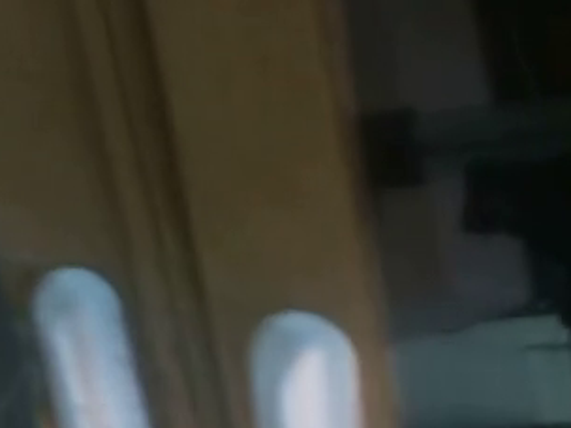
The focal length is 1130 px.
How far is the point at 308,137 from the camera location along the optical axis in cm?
16.9

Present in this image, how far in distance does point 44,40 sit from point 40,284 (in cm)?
4.0

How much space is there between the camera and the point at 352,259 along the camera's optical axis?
0.565 ft

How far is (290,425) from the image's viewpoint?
0.579 ft

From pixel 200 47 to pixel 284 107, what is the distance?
0.02 m

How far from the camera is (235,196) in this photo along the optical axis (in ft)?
0.57

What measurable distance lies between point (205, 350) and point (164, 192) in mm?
27

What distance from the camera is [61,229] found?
0.605 ft

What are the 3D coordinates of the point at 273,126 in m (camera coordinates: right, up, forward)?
(-0.002, 0.013, 0.170)

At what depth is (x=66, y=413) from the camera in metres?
0.19

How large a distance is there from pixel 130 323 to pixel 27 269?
20 millimetres

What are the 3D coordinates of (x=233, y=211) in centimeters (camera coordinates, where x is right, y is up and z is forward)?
(-0.8, 0.0, 17.5)

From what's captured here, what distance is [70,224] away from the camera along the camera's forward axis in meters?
0.18

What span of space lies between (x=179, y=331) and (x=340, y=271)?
1.15 inches

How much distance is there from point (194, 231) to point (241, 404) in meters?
0.03

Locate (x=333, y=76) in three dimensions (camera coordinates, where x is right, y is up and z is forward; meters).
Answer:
(0.007, 0.020, 0.167)

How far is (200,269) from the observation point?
0.586ft

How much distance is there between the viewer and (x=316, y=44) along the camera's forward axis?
166 mm
